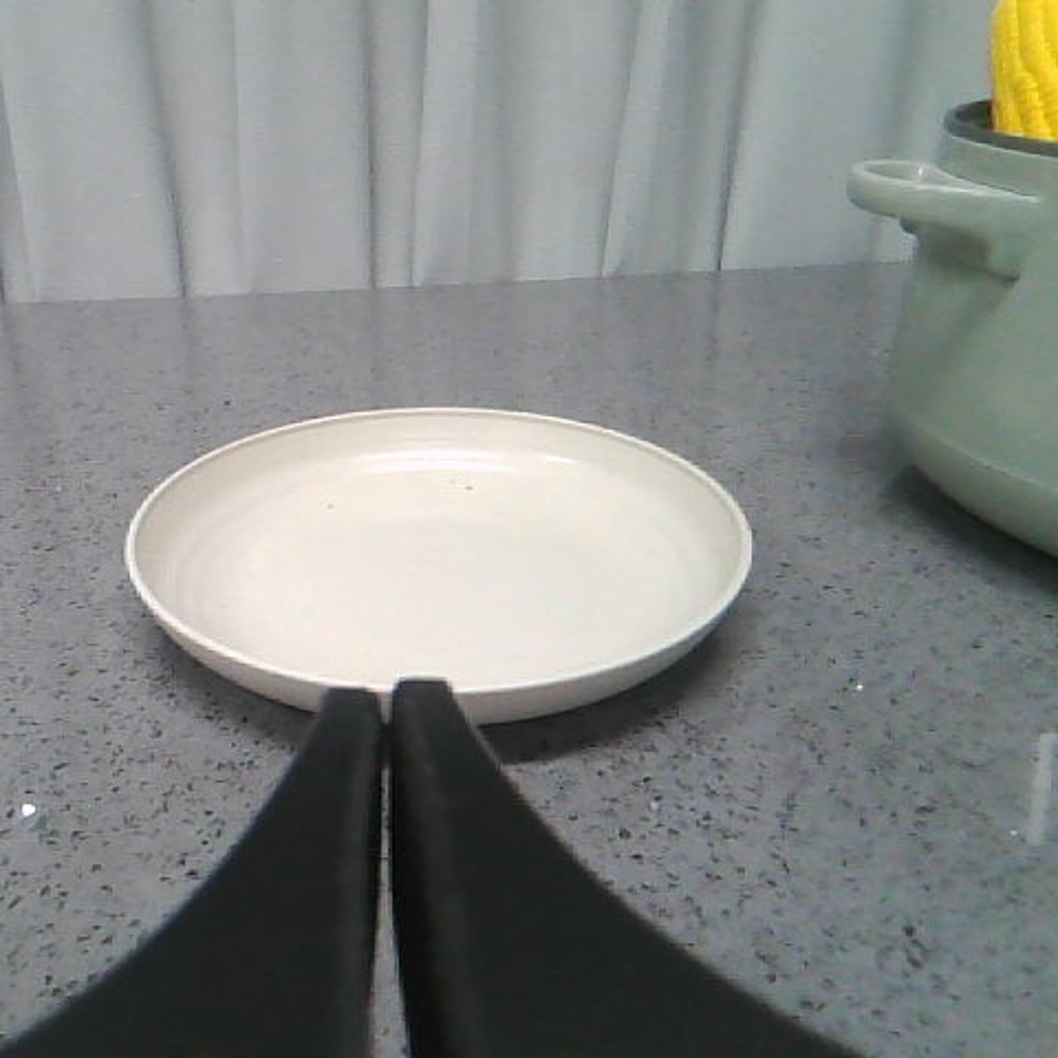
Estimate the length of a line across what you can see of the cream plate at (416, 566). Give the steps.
Actual span ~ 18.5 cm
Edge pixels: (128, 566), (748, 566)
Apparent span = 748 - 128 = 620 px
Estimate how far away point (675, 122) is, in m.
0.719
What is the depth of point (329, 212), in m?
0.732
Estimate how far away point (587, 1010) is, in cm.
6.2
